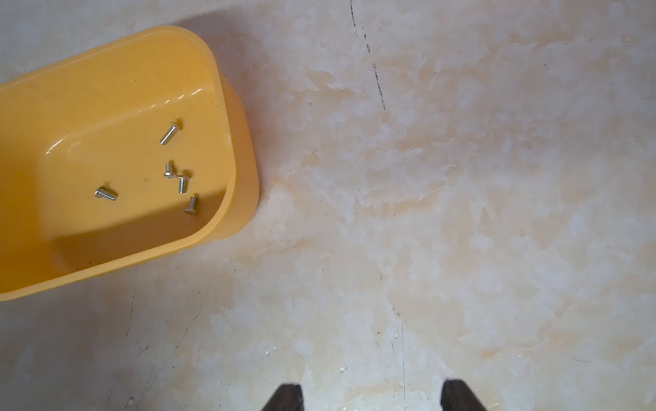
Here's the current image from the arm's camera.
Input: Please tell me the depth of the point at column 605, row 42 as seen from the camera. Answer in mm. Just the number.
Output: 252
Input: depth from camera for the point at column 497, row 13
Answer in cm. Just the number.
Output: 27.8
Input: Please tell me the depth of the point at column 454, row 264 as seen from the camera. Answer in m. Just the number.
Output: 0.253
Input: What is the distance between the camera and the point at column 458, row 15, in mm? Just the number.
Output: 287
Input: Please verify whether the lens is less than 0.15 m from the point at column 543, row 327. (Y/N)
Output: N
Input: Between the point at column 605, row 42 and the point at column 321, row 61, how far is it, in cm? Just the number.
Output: 25.2
